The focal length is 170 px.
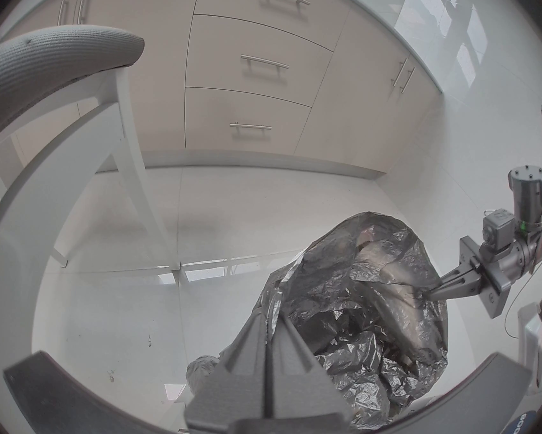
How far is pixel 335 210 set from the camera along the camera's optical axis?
73.4 cm

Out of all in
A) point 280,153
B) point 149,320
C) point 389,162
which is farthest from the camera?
point 389,162

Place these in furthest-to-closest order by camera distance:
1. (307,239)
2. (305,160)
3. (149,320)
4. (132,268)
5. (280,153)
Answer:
(305,160)
(280,153)
(307,239)
(132,268)
(149,320)

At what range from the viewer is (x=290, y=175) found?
0.819 metres

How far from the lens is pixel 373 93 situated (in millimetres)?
554

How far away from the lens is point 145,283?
334 millimetres

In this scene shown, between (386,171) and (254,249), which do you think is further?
(386,171)

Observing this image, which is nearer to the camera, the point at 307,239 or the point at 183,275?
the point at 183,275

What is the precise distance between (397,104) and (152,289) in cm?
122.6

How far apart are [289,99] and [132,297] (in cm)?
77.1

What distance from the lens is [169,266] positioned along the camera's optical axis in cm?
36.3

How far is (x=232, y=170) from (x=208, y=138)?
0.643 feet

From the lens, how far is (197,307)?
341mm

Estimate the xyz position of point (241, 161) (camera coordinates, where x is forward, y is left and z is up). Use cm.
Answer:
(72.9, 13.1, 25.5)

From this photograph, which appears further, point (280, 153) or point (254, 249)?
point (280, 153)

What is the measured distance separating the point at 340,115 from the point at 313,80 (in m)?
0.205

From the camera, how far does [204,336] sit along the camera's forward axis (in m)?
0.302

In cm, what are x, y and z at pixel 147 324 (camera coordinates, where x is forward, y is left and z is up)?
(27.5, 28.4, -24.5)

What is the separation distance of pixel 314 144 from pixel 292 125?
152 mm

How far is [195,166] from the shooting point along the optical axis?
672 millimetres

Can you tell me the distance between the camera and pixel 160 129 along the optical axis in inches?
18.06

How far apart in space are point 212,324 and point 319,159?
81.5 centimetres

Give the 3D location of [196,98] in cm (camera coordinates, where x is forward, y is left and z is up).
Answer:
(43.0, 23.0, 37.8)
